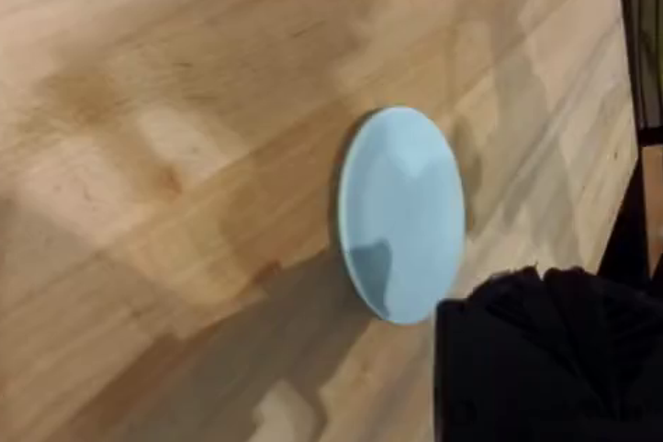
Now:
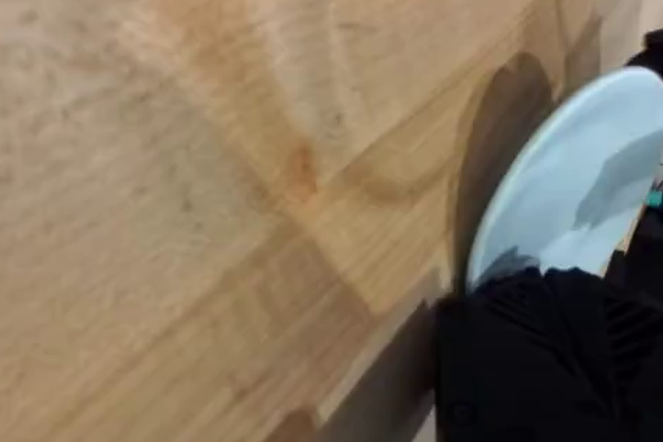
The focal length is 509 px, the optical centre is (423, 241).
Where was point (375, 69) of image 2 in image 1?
[222, 120]
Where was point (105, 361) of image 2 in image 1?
[42, 275]
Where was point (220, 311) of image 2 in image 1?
[115, 259]
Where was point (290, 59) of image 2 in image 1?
[151, 118]
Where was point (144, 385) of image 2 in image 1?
[67, 293]
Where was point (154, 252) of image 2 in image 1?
[68, 220]
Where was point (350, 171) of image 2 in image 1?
[210, 182]
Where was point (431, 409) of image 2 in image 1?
[327, 366]
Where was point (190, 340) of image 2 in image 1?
[96, 273]
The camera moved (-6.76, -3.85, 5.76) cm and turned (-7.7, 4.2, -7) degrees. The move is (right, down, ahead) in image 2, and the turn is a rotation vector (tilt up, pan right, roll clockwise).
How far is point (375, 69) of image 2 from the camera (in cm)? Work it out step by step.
In image 1: (222, 120)
Lens distortion: small
With the camera's turn undone = (222, 120) rotated by (7.7, -4.2, 7) degrees = (189, 11)
Parallax in x = 189 − 375 = -186 px
Pixels from centre = 189 − 423 = -234 px
Depth = (focal length × move right − pixels from centre × move ahead) / parallax = (509 × (-6.76) − (-234) × 5.76) / (-186) = (-3440.84 − (-1347.84)) / (-186) = -2093 / (-186) = 11.3 cm
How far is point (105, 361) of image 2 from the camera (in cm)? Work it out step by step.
In image 1: (42, 275)
Lens distortion: small
With the camera's turn undone = (42, 275) rotated by (7.7, -4.2, 7) degrees = (-20, 154)
Parallax in y = 154 − 361 = -207 px
Pixels from centre = 154 − 241 = -87 px
Depth = (focal length × move down − pixels from centre × move ahead) / parallax = (509 × (-3.85) − (-87) × 5.76) / (-207) = (-1959.65 − (-501.12)) / (-207) = -1458.53 / (-207) = 7.0 cm
